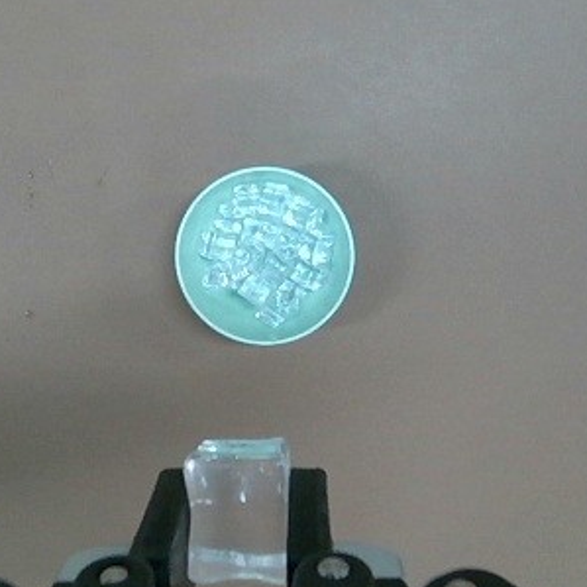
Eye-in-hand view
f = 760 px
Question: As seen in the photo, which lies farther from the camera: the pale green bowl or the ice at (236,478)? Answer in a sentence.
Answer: Seen from the camera, of the pale green bowl and the ice at (236,478) the further one is the pale green bowl.

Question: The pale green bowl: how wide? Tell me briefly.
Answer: In reality, the pale green bowl is 0.137 m wide.

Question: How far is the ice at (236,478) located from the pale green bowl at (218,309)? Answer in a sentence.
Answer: Between the ice at (236,478) and the pale green bowl at (218,309), the distance is 0.441 m.

